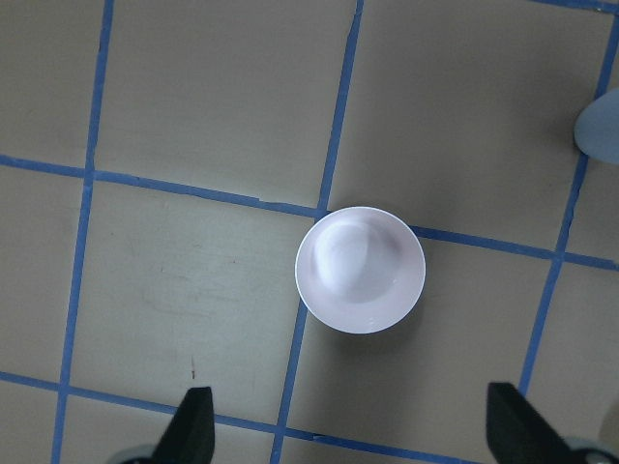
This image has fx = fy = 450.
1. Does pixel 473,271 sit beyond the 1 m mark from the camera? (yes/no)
no
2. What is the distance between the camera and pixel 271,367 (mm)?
Roughly 471 mm from the viewpoint.
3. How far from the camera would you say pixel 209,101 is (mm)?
I'd say 441 mm.
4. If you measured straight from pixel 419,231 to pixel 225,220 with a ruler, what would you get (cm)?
Straight line: 19.4 cm.
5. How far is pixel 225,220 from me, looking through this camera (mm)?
Estimated at 454 mm.
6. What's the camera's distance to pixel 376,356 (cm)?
46.4 cm from the camera.
